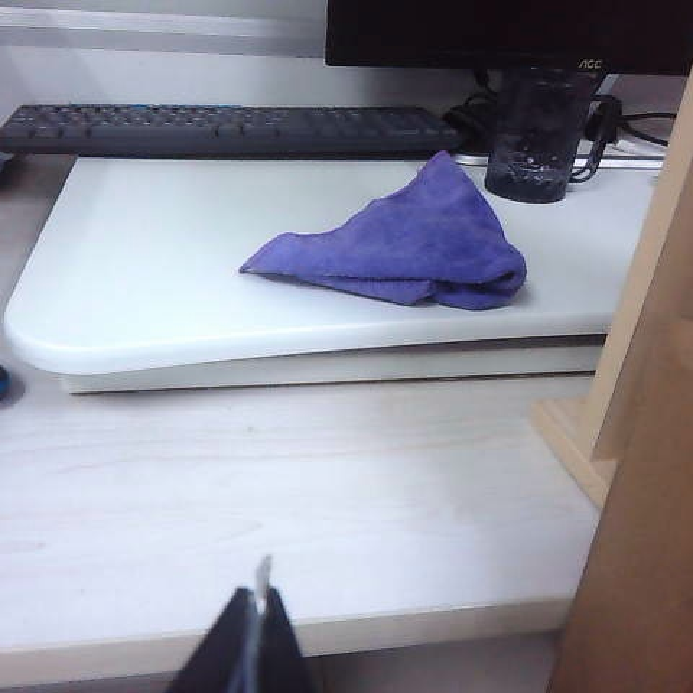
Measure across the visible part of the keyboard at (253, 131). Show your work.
True size ≈ 44.1 cm
Opposite edges: (0, 129), (457, 134)
Apparent size = √((457 − 0)² + (134 − 129)²) = 457 px
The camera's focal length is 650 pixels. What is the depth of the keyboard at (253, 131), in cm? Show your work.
Distance from the camera = focal length × true size ÷ apparent size = 650 × 44.1 ÷ 457 = 62.7 cm
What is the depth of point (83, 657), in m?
0.262
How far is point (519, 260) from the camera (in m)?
0.387
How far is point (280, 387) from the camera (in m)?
0.412
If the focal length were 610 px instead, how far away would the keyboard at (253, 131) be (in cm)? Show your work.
Distance from the camera = focal length × true size ÷ apparent size = 610 × 44.1 ÷ 457 = 58.9 cm
